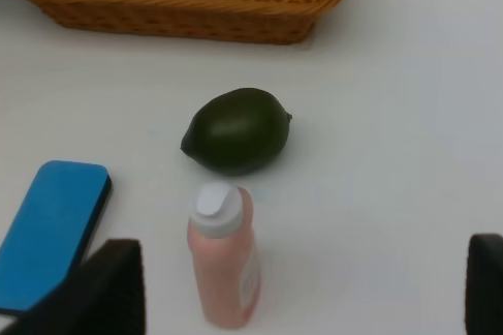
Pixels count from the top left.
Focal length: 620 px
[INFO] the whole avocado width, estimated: 2.5 inches
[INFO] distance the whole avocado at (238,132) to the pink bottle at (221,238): 4.8 inches
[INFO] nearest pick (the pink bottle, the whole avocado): the pink bottle
